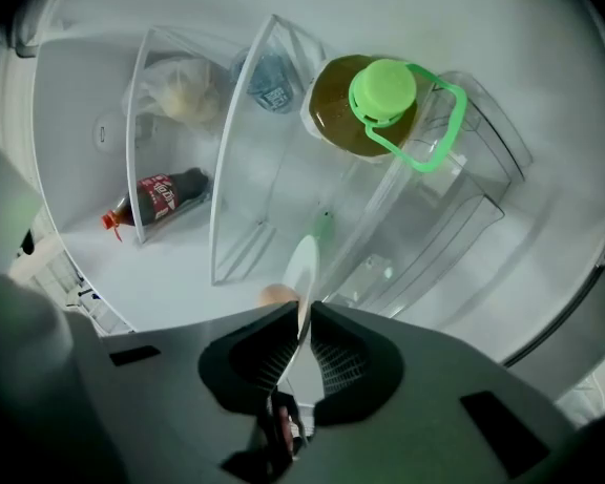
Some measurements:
Q: Which is farther out, point (x=276, y=93) or point (x=439, y=297)?
A: Point (x=276, y=93).
Q: Which is farther out, point (x=184, y=253) or point (x=332, y=156)?
A: Point (x=332, y=156).
Q: Which is farther out, point (x=308, y=113) or point (x=213, y=146)?
A: Point (x=213, y=146).
